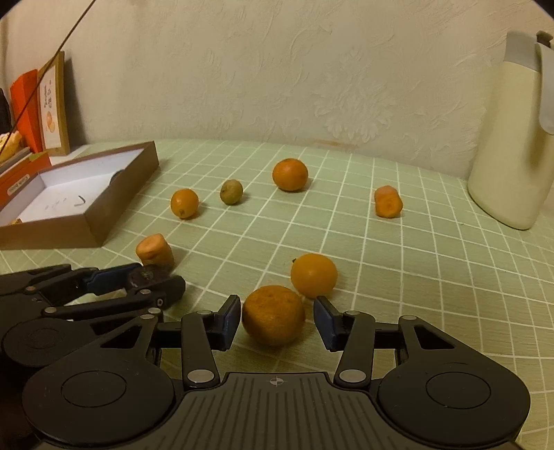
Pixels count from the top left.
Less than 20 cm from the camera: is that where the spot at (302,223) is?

No

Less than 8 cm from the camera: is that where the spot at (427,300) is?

No

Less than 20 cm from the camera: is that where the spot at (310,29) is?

No

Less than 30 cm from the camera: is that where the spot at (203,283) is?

Yes

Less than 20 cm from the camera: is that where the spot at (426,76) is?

No

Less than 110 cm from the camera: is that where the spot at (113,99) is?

Yes

